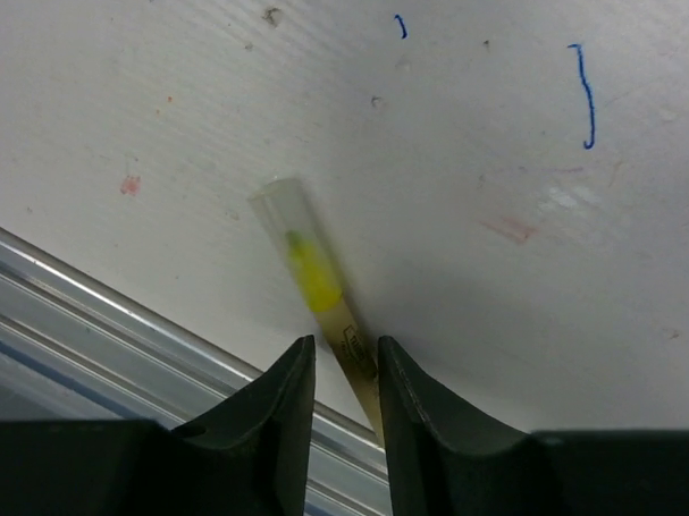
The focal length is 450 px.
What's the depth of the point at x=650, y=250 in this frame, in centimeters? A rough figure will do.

~11 centimeters

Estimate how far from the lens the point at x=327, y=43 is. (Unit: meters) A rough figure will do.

~0.11 meters

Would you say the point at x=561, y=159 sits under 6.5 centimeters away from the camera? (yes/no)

no

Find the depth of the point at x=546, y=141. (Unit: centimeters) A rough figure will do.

~11 centimeters

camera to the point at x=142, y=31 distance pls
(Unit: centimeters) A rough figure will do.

~12 centimeters

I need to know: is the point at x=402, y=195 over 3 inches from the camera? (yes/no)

yes

